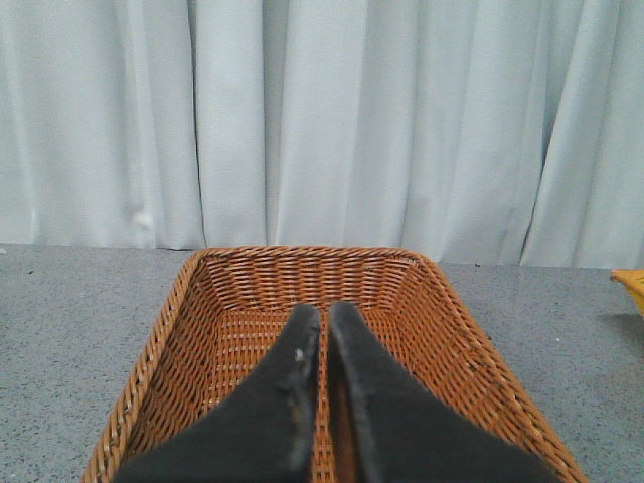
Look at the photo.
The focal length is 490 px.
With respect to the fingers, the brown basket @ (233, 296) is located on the left.
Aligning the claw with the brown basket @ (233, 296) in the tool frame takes 8 centimetres left and 17 centimetres down.
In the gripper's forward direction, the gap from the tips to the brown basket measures 34 centimetres.
